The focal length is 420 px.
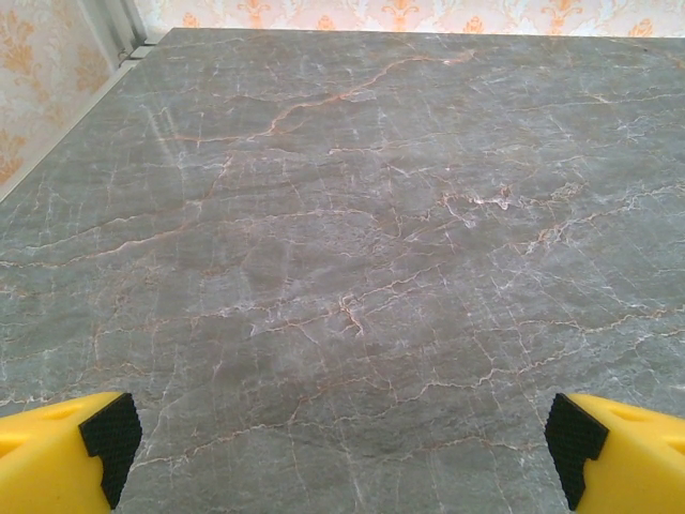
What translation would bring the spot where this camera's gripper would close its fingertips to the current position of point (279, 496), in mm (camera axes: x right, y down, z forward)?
(-22, 50, 55)

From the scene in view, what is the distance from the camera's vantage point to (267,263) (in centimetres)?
21.6

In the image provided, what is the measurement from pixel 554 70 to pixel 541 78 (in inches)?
0.73

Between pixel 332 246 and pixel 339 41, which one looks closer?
pixel 332 246

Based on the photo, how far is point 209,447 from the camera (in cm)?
16.0

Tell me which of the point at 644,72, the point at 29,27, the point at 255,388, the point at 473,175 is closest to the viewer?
the point at 255,388

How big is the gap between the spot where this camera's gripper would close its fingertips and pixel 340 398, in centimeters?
7.9

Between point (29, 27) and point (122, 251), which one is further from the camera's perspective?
point (29, 27)

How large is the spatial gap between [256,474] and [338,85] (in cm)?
27.6

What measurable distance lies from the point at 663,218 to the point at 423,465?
184 mm

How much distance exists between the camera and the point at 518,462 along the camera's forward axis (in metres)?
0.151

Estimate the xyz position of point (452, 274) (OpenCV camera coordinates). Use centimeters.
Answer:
(5.6, 0.8, 20.5)

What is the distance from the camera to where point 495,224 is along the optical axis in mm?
224

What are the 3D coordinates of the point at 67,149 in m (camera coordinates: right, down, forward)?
(-0.188, -0.076, 0.291)

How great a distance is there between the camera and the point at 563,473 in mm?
88

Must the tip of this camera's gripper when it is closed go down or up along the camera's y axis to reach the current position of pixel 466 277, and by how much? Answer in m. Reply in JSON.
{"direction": "up", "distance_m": 0.025}

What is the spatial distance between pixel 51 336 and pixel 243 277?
0.302 feet

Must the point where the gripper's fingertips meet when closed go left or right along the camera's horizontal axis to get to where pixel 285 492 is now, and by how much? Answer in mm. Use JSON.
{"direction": "left", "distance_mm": 20}

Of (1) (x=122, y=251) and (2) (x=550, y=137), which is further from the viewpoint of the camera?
(2) (x=550, y=137)

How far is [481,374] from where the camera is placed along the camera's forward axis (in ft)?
0.566

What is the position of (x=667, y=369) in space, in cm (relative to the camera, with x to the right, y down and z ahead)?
(13.4, 4.5, 16.9)

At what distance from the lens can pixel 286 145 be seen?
11.00 inches

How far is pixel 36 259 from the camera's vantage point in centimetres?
22.6

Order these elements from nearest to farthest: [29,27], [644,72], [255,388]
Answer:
1. [255,388]
2. [644,72]
3. [29,27]

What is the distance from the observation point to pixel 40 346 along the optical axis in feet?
0.629

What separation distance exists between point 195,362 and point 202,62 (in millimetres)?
284

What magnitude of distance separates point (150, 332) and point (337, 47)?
0.954ft
